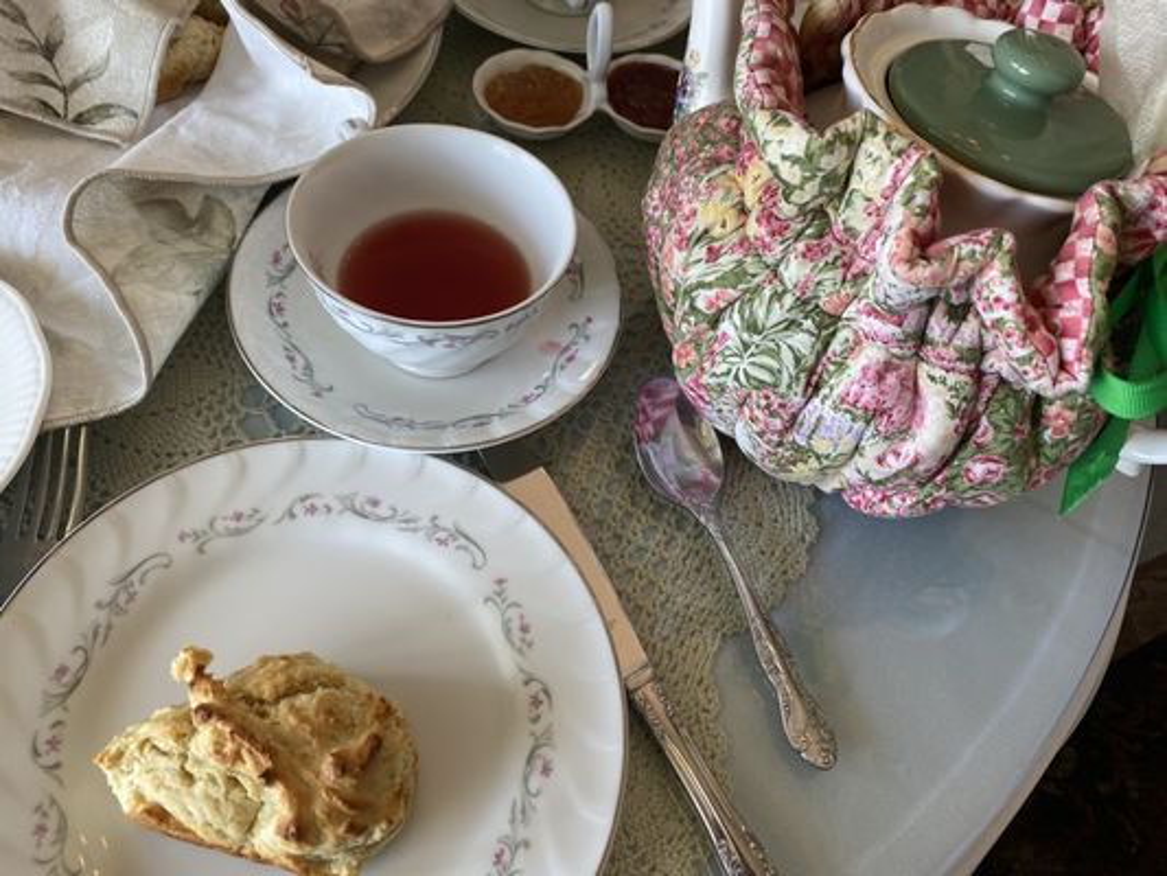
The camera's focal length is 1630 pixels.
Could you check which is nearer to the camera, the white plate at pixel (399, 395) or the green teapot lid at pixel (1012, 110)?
the green teapot lid

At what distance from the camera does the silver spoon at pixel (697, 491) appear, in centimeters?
approximately 59.9 centimeters

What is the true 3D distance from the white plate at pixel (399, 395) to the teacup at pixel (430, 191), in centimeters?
approximately 8.9 centimeters

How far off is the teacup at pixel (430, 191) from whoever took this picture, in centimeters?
approximately 64.3 centimeters

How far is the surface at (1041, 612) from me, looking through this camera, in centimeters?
approximately 59.8 centimeters

